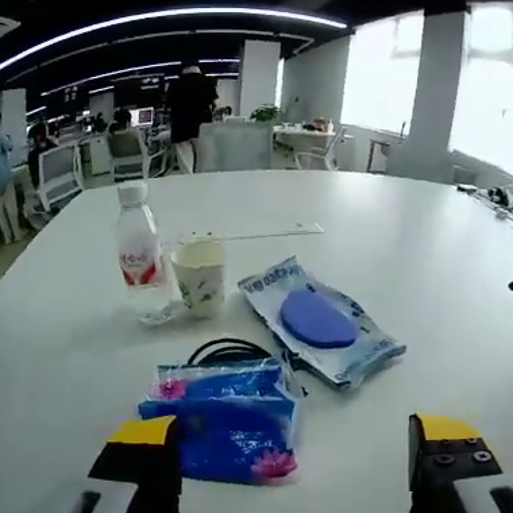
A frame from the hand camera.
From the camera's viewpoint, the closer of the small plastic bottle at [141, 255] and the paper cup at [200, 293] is the small plastic bottle.
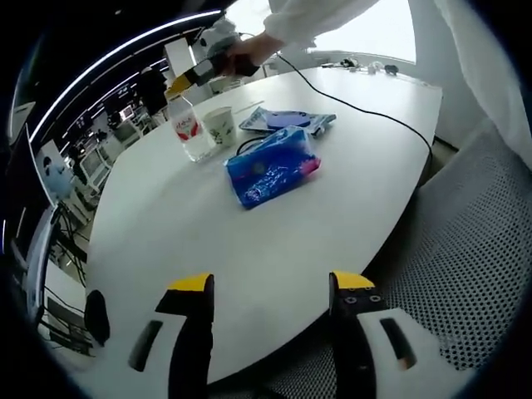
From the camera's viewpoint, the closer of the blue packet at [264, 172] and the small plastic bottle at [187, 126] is the blue packet.
